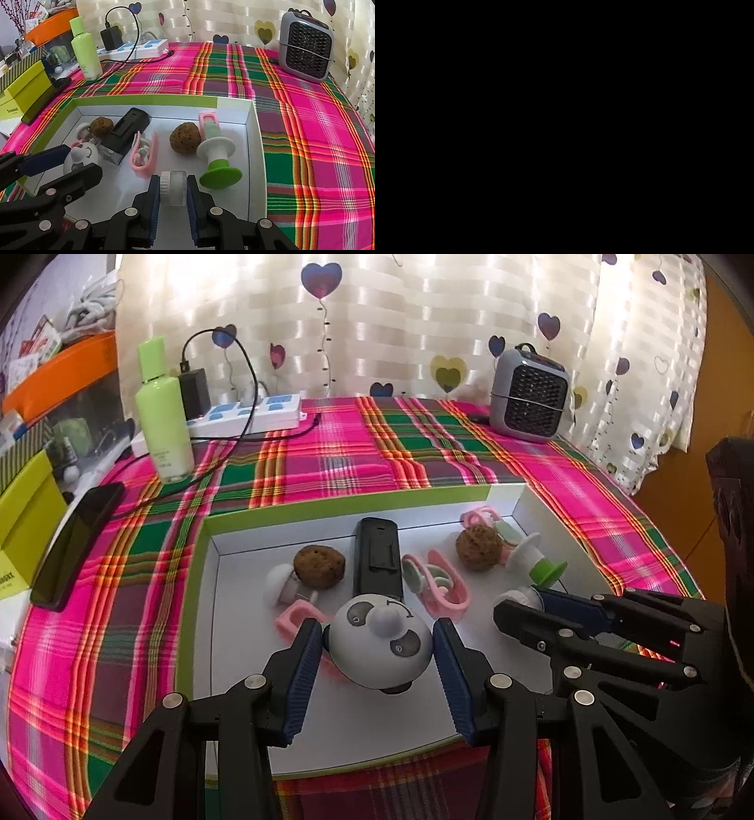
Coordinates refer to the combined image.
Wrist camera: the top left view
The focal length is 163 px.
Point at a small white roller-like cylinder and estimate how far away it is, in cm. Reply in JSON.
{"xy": [174, 188], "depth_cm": 11.0}
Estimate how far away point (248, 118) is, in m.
0.16
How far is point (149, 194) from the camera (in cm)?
9.5
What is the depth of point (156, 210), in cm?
8.9
